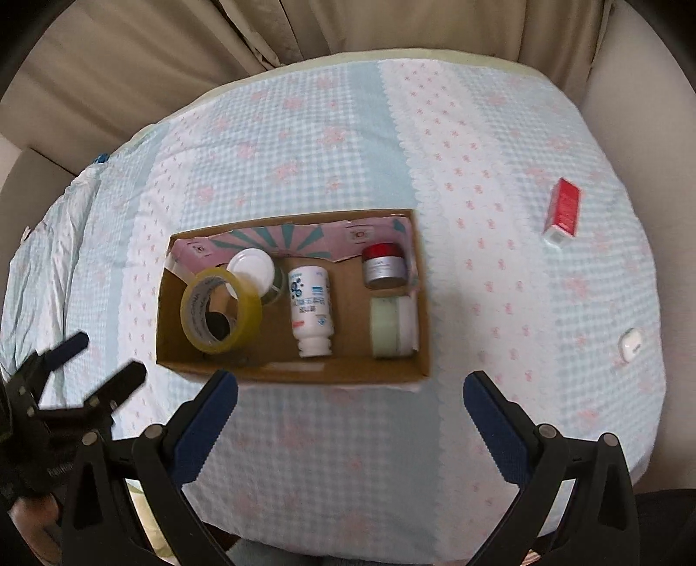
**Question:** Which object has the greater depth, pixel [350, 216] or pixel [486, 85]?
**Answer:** pixel [486, 85]

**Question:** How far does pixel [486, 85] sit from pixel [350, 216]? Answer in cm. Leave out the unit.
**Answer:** 46.1

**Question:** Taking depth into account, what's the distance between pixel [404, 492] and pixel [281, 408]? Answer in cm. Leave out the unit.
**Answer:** 18.4

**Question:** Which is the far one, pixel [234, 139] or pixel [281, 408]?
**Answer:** pixel [234, 139]

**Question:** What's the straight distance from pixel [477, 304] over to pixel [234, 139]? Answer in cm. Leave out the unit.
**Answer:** 50.3

